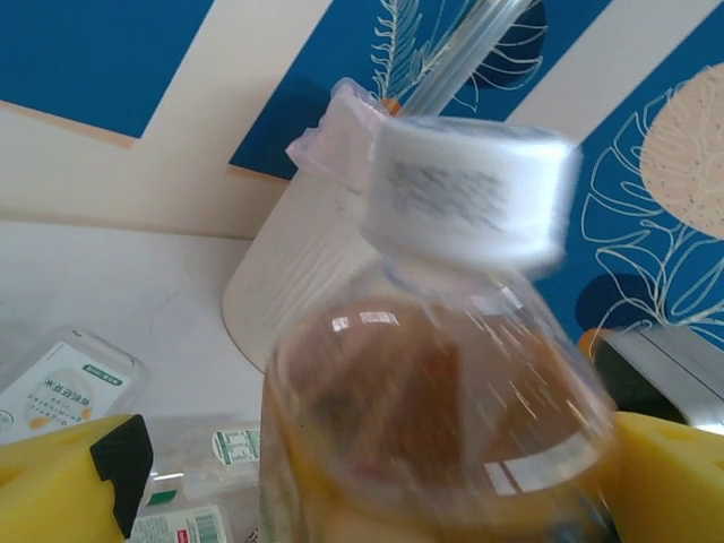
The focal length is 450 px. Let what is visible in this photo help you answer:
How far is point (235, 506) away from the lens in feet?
1.15

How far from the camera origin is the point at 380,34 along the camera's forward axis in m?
0.59

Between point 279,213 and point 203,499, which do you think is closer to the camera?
point 203,499

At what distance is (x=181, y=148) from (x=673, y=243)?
0.63 meters

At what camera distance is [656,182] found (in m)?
0.58

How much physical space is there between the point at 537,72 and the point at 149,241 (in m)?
0.60

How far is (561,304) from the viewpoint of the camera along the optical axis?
64.0 cm

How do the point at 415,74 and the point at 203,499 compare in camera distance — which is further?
the point at 415,74

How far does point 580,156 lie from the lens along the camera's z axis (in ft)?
2.06

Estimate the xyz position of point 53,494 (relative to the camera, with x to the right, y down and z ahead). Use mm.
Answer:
(-47, 34, 68)

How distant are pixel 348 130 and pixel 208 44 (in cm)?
17.5

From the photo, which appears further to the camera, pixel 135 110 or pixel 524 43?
pixel 524 43

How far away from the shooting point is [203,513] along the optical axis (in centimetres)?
29.6

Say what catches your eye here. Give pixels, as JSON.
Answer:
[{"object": "white-capped tea bottle", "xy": [430, 420]}]

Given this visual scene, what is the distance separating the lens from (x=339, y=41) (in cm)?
55.4

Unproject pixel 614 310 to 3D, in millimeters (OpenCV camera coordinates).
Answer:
(344, 54, 603)

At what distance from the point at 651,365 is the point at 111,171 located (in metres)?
0.54

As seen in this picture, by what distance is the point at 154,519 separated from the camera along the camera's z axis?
27.6 centimetres
